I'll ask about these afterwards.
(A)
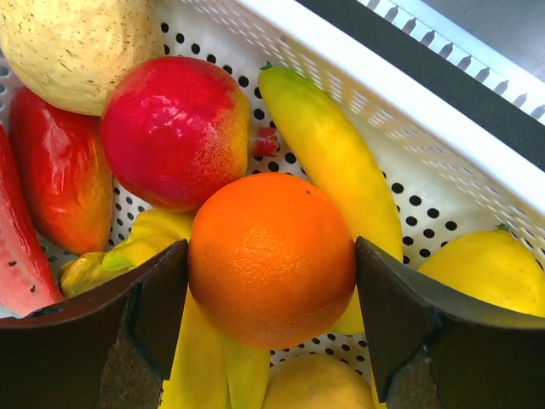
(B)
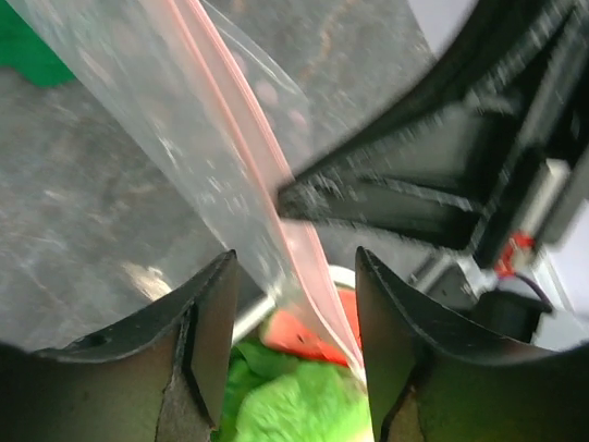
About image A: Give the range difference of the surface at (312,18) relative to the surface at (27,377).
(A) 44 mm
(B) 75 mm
(A)
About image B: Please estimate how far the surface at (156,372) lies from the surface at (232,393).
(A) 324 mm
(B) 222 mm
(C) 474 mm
(B)
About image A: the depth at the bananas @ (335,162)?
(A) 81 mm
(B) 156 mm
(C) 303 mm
(B)
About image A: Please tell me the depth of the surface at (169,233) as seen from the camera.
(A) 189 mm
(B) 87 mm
(A)
